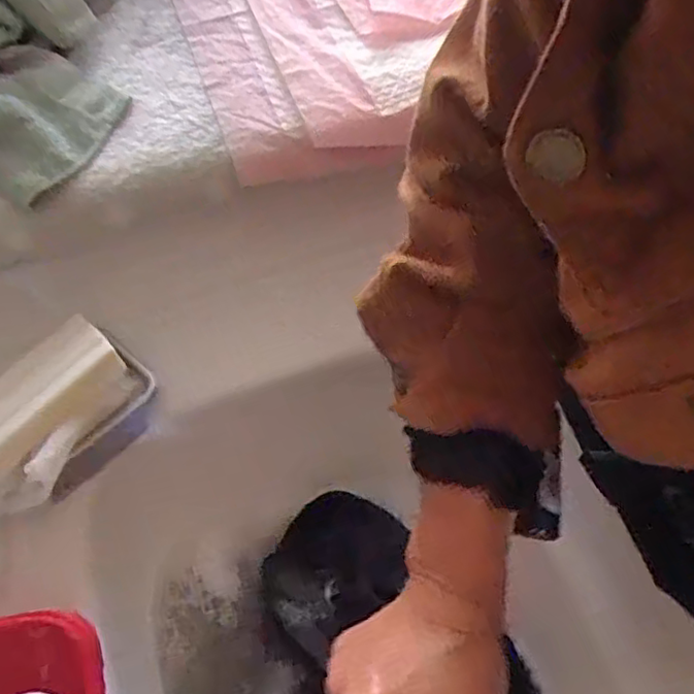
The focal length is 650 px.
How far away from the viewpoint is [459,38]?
0.935 ft

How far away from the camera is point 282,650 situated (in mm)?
458

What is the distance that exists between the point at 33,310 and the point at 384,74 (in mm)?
290

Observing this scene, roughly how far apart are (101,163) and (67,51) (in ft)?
0.34

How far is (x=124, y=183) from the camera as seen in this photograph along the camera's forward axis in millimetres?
426

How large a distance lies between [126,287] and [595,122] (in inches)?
13.64

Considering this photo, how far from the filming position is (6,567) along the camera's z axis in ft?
1.31

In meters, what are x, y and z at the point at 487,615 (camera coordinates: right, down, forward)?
(0.062, 0.120, 0.294)

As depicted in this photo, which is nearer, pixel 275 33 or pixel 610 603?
pixel 275 33

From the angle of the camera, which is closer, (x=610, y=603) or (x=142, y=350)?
(x=142, y=350)

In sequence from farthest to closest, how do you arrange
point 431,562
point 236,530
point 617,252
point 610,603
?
point 610,603
point 236,530
point 431,562
point 617,252

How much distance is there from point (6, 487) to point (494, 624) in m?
0.28

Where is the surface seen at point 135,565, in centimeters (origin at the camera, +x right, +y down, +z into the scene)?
(-14.8, 15.2, 44.3)

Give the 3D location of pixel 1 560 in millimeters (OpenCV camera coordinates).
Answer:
(-219, 136, 397)

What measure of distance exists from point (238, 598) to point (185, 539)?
0.06 meters

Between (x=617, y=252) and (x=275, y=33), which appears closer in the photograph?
(x=617, y=252)

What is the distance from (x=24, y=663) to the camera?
32.9 centimetres

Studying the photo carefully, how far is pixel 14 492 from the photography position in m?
0.37

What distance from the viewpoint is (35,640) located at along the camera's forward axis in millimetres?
333

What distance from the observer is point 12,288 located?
419mm

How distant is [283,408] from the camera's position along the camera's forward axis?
1.534 feet

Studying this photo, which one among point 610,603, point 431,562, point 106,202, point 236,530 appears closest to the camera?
point 431,562

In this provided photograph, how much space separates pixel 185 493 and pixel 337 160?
0.26m
